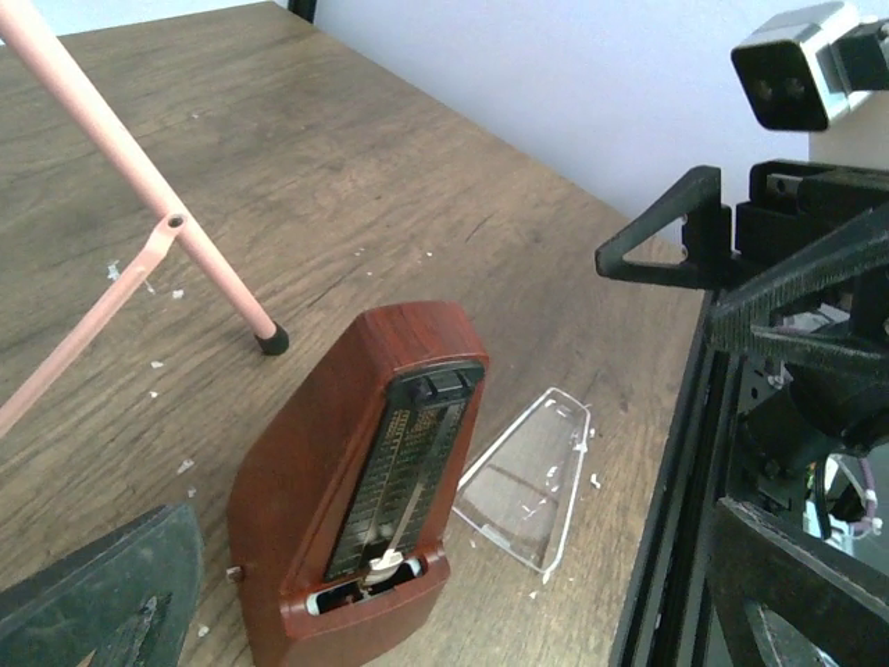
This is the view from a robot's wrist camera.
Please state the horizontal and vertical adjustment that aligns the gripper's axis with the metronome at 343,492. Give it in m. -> You'd move 0.037m to the left and 0.056m down.
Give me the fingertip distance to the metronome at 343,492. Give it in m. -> The fingertips are 0.101m from the metronome at 343,492.
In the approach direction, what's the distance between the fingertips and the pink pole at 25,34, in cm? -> Roughly 11.2cm ahead of the tips.
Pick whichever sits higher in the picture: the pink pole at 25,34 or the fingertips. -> In the picture, the pink pole at 25,34 appears higher than the fingertips.
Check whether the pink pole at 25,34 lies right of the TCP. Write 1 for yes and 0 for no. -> 0
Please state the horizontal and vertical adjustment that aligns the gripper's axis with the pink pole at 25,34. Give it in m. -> It's 0.127m to the left and 0.086m up in the gripper's frame.
